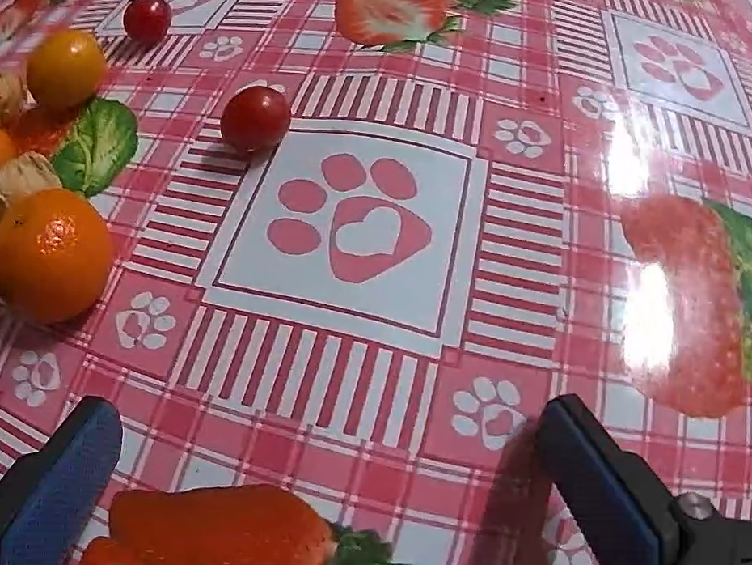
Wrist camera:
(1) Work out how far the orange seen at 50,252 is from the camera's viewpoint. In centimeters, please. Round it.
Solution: Roughly 12 cm from the viewpoint.
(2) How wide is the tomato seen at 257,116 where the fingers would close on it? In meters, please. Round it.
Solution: My estimate is 0.02 m.
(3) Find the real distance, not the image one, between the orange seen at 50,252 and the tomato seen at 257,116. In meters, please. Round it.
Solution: About 0.07 m apart.
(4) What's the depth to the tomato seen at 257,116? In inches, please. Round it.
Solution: I'd estimate 6 in.
